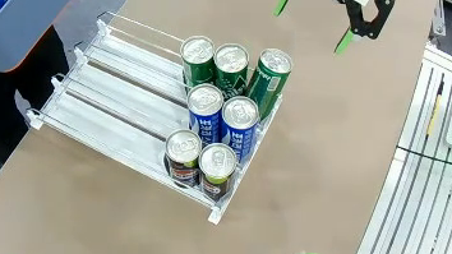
Pushed sideways the short way to the frame's border, which border does the rack located at (119,101) hit, right or left?
Left
If you swept your gaze across the photo from one side edge to the other, which edge, left or right, should you start from to reach the rack located at (119,101) as late as possible?
Right
